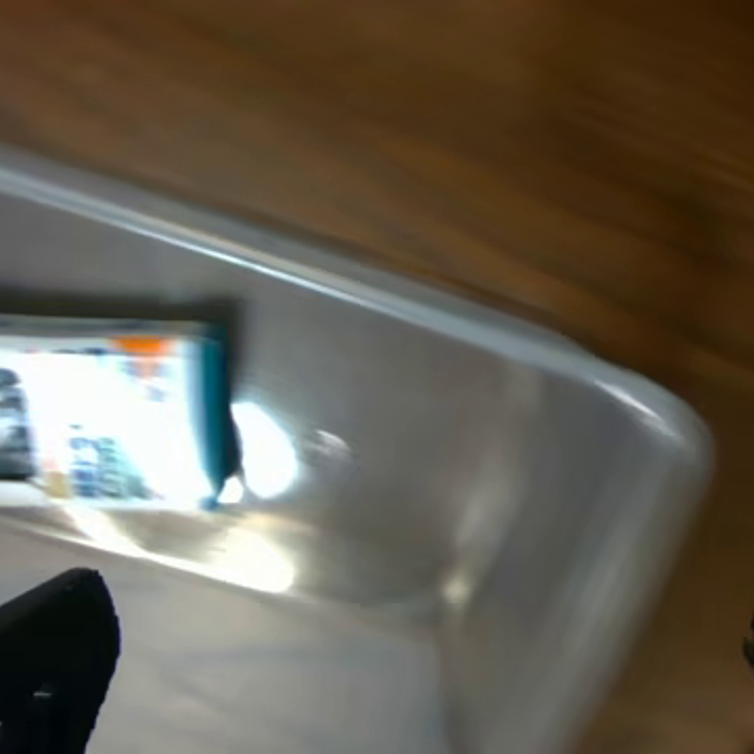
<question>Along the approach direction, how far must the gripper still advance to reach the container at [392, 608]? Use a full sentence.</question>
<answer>Looking down the gripper's axis, the fingertips are behind the container by 17.5 cm.</answer>
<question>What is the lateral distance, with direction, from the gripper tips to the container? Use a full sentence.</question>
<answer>In the left-right direction, the container is displaced from the claw by 1.5 cm left.</answer>
